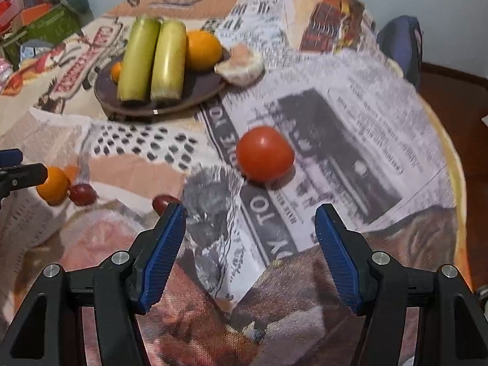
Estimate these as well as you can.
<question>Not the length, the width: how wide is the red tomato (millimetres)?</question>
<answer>Maybe 49 millimeters.</answer>
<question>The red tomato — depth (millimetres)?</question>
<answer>201 millimeters or so.</answer>
